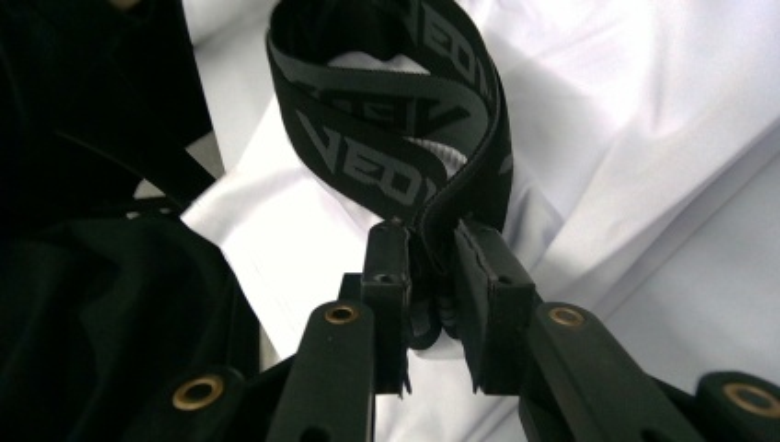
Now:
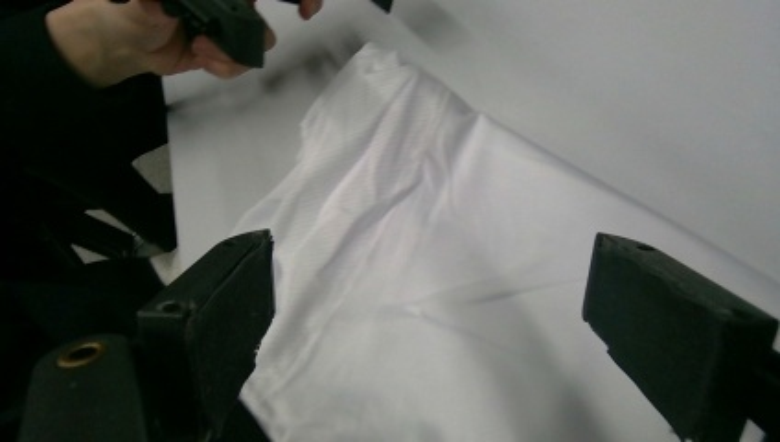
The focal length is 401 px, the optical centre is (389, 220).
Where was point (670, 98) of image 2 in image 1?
out of view
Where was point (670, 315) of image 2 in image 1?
on the gripper
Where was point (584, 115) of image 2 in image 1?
out of view
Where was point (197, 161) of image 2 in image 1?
[229, 73]
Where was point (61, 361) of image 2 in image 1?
on the gripper
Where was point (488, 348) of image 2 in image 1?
[546, 119]
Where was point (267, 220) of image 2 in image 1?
hidden
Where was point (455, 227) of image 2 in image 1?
[495, 35]
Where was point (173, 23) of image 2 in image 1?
out of view
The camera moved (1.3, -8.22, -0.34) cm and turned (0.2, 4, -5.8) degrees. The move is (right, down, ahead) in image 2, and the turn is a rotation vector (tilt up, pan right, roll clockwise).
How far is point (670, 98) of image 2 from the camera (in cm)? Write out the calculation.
Match in image 1: out of view, so can't triangulate
Estimated depth ~ 17.2 cm
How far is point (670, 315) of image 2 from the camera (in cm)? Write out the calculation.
Match in image 1: it moves with the camera, so can't triangulate
Estimated depth ~ 6.8 cm
